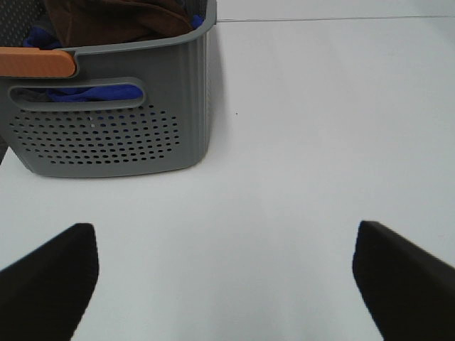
Operator: What's the left-right and up-down distance between where the gripper is pointing and the blue cloth at (107,93)? No need to be exact.
Robot: Left 11 cm; up 1 cm
Operator: you're the gripper. is the basket at (178,106) less than 20 cm from your fingertips? (yes/no)
Robot: No
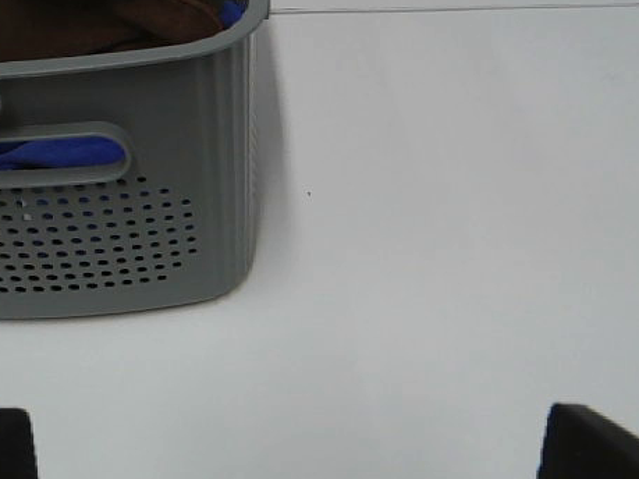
Operator: you're the gripper. is the grey basket at (56,242) less than 16 cm from your fingertips? (yes/no)
Robot: No
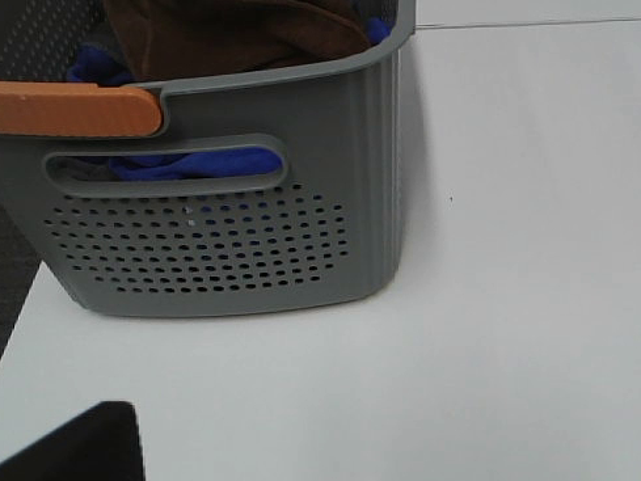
Operator: you're the gripper. is the orange handle at (67,109) less than 50 cm from your fingertips? (yes/no)
Robot: Yes
